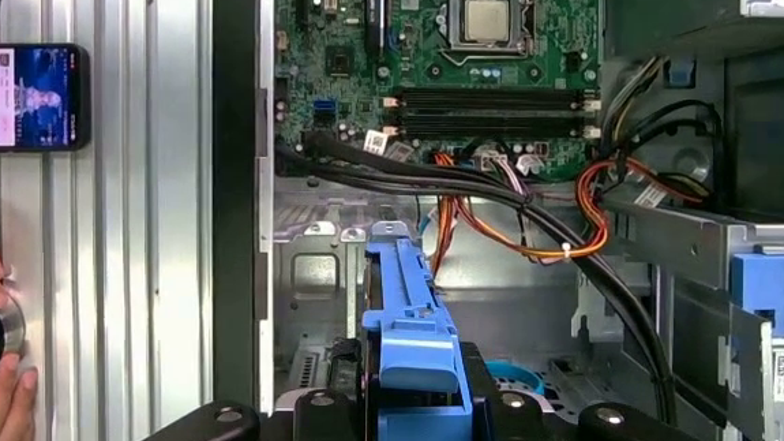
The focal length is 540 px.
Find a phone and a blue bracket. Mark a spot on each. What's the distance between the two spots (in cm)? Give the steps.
Phone: at (10, 96), depth ≈ 39.4 cm
Blue bracket: at (412, 328), depth ≈ 14.0 cm
Offset across the image ≈ 29.2 cm
Depth offset = 39.4 − 14.0 = 25.4 cm
Total distance = √(offset across the image² + depth offset²) = √(29.2² + 25.4²) = 38.7 cm
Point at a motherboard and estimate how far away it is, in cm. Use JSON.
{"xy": [436, 19], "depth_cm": 39.8}
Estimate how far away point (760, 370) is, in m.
0.24
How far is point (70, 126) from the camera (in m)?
0.40
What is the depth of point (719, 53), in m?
0.39
